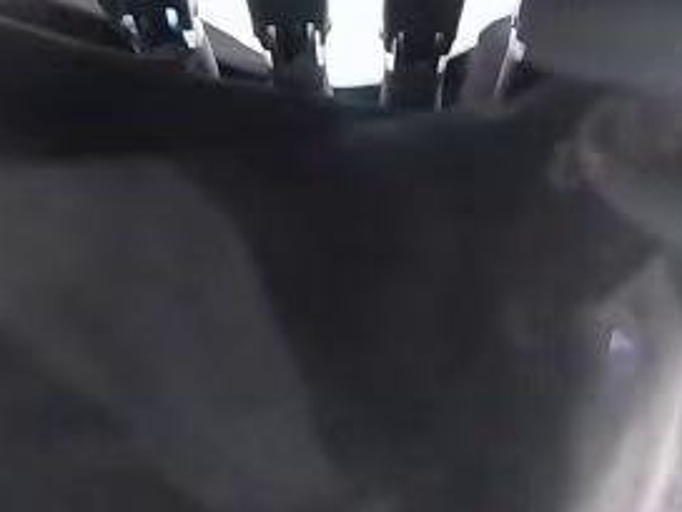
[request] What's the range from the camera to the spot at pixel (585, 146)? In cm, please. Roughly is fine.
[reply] 6
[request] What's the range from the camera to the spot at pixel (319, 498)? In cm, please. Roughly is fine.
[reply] 14
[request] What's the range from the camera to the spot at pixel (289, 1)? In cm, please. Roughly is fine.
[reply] 13
